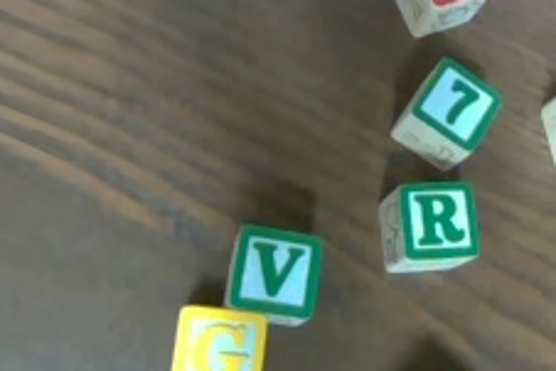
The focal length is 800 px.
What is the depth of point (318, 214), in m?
0.326
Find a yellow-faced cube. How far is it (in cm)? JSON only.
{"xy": [217, 364], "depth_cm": 27.4}
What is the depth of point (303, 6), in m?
0.343
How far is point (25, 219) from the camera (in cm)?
29.7
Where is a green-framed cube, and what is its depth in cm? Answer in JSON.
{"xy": [276, 256], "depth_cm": 28.7}
